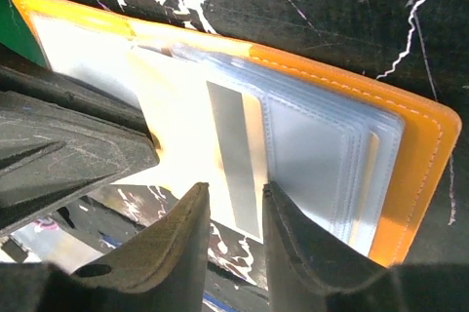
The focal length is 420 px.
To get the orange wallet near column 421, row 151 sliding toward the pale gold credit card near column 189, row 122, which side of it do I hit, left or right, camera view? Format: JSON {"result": "right"}
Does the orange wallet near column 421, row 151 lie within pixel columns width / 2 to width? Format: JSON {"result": "yes"}
